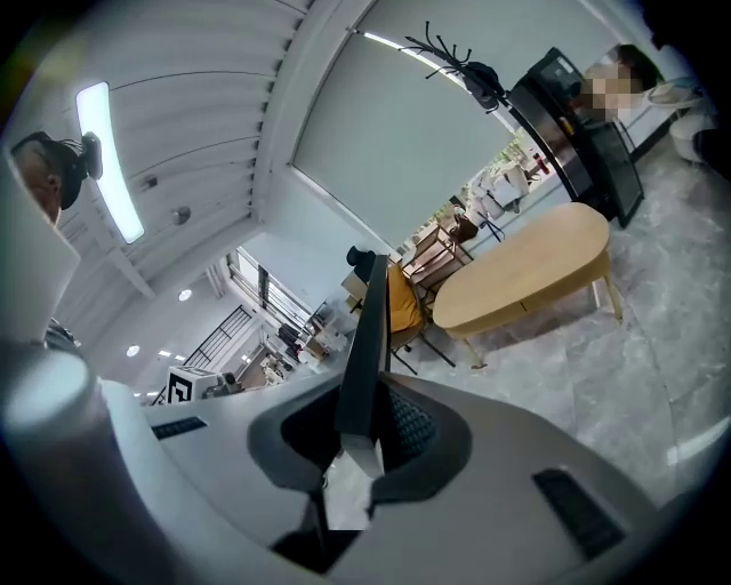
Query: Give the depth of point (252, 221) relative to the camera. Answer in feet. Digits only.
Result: 8
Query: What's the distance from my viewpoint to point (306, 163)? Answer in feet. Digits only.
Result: 6
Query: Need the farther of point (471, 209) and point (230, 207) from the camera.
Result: point (230, 207)
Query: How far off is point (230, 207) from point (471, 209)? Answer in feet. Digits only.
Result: 10
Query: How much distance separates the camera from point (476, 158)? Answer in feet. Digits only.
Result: 4
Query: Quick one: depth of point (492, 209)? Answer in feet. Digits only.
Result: 4
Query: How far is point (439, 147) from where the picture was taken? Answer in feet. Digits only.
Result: 4
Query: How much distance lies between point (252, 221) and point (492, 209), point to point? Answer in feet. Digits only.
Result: 11
